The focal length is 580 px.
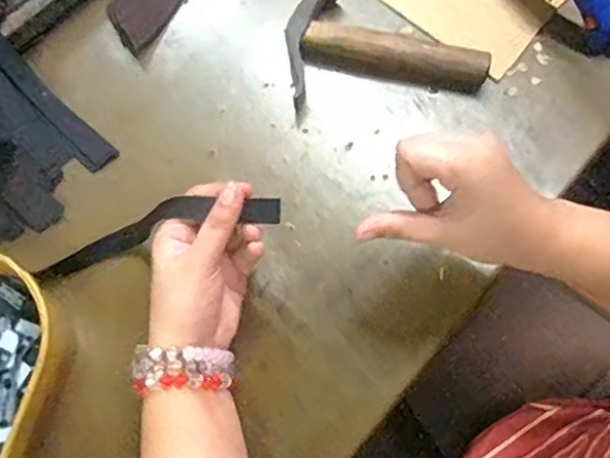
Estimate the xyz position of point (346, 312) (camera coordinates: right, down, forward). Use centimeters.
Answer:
(3.1, 6.1, 42.1)

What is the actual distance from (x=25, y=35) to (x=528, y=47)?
16.49 inches

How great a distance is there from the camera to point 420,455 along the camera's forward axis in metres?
0.51

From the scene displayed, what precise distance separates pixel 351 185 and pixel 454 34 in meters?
0.17

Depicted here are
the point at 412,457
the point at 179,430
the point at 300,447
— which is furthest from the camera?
the point at 412,457

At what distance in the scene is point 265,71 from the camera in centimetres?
49.5

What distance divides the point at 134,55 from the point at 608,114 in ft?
1.32

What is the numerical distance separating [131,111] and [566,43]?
373 millimetres

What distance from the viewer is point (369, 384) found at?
1.344 feet

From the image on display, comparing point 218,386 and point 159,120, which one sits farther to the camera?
point 159,120

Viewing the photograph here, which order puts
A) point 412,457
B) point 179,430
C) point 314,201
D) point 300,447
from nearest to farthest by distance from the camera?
point 179,430, point 300,447, point 314,201, point 412,457

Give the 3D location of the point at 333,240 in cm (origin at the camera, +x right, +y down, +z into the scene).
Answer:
(2.3, 0.9, 44.1)

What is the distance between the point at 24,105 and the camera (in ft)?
1.56

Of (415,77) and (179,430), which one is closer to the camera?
(179,430)

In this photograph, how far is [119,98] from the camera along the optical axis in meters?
0.50

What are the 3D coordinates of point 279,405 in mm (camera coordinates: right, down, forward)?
(-17, 123, 407)

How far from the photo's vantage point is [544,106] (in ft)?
1.54

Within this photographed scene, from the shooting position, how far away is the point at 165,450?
0.34 meters

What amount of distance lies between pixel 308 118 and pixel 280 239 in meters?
0.11

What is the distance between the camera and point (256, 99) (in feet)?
1.61

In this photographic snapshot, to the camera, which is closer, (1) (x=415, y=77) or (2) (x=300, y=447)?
(2) (x=300, y=447)

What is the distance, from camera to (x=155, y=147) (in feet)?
1.60

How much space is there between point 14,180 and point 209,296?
8.17 inches
